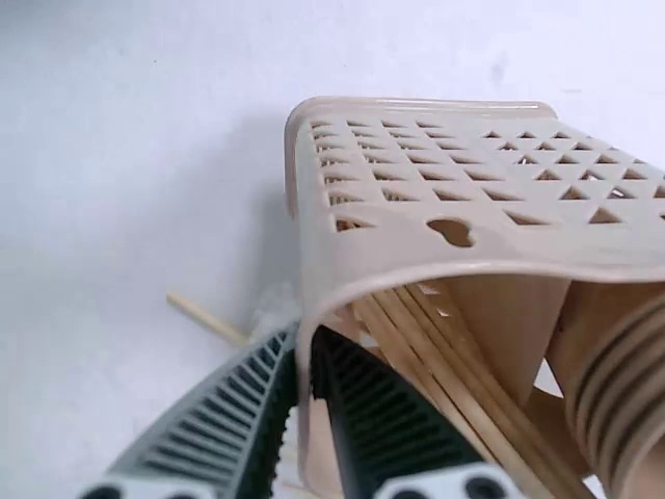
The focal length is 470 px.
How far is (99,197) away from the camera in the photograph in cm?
25.5

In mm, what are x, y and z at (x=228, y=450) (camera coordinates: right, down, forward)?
(-18, 40, 91)

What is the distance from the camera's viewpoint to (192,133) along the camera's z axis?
0.841ft

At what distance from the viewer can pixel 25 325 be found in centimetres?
25.2

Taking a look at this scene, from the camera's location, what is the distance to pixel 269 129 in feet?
0.839

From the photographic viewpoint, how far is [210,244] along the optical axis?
25.3 cm

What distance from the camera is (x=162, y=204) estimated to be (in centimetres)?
25.4

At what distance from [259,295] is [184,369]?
56mm

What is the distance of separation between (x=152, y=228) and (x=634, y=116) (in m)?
0.270

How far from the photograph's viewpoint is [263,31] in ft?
0.865

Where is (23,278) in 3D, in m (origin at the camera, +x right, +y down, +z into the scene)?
(-0.159, 0.018, 0.253)

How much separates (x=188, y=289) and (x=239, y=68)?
124 mm

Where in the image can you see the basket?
[436,186]

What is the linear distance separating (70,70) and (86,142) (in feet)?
0.139

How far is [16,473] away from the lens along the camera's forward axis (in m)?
0.250
